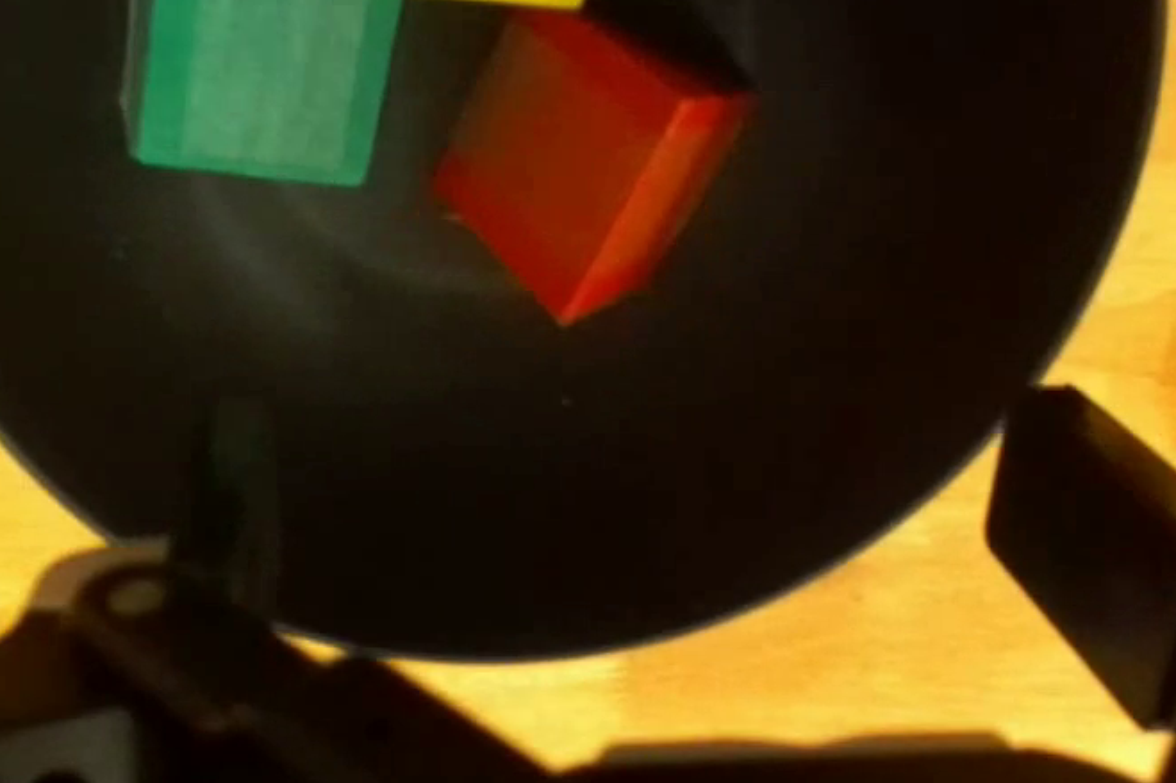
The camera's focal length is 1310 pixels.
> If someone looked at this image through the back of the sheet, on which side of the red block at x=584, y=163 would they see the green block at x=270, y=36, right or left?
right
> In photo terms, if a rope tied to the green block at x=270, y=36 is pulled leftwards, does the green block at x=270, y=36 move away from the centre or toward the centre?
away from the centre
